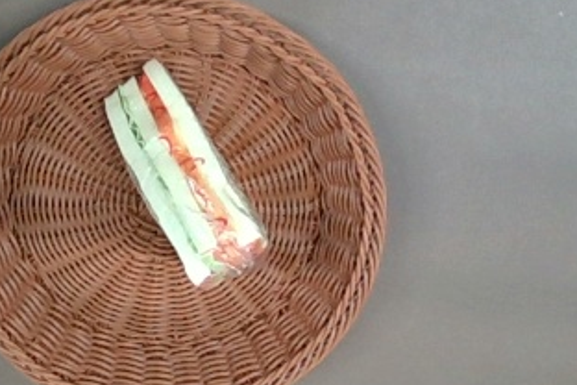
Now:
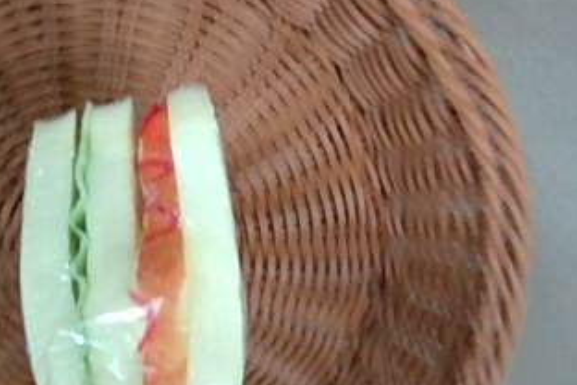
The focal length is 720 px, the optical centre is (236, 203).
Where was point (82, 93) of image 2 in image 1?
hidden
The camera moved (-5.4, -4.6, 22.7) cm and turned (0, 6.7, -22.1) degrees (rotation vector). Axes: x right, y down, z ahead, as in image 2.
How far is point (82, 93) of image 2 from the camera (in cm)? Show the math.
Same point in image 1: hidden, so can't triangulate
Depth by eye ~ 26.3 cm
